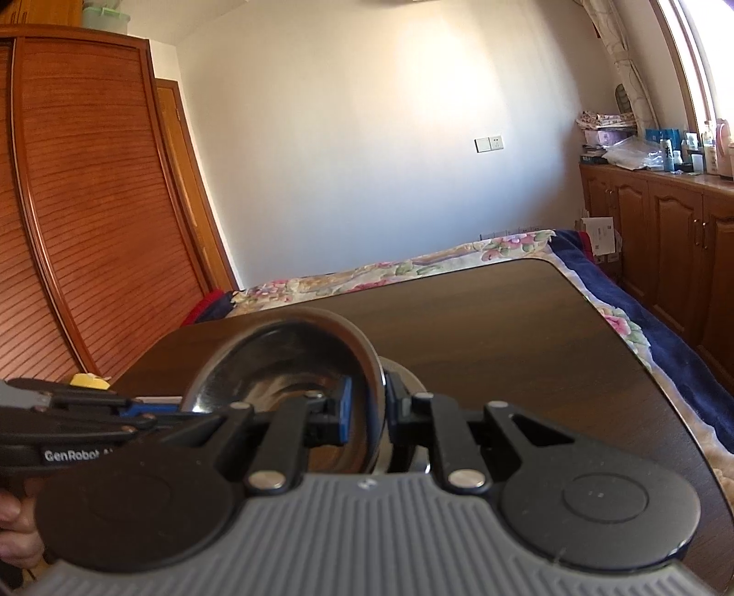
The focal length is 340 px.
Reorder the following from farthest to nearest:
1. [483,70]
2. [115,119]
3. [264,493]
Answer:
[483,70] > [115,119] > [264,493]

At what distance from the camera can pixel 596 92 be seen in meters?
1.483

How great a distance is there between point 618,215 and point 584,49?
1.146m

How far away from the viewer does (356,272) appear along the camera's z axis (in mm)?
1476

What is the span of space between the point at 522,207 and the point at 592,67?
1136 mm

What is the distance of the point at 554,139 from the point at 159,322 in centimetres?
227.8

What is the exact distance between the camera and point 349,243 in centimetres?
220.6

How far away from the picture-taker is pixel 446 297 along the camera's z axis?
393mm

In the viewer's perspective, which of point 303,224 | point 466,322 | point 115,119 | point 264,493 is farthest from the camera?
point 303,224

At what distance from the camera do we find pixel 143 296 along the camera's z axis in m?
1.013

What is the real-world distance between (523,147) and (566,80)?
582 mm

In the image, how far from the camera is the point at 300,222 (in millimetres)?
2201

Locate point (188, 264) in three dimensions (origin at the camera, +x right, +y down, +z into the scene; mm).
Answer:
(-775, -157, 1279)

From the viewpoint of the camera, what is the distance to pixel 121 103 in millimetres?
882

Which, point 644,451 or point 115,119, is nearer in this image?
point 644,451

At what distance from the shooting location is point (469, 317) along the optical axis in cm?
33.8

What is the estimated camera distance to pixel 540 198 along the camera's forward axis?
1.870 metres

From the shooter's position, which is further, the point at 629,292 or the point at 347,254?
the point at 347,254

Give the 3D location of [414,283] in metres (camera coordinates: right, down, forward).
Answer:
(0.058, -0.024, 0.458)

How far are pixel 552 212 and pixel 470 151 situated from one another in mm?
649

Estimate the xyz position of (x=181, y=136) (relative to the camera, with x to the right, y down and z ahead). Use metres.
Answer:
(-1.338, -1.160, 1.903)

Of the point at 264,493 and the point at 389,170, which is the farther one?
the point at 389,170

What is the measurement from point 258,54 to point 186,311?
1779mm
